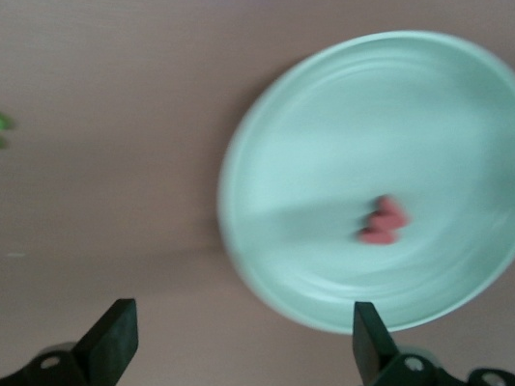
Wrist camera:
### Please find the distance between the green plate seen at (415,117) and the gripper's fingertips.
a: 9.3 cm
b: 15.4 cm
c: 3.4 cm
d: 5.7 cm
b

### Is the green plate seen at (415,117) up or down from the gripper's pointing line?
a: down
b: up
b

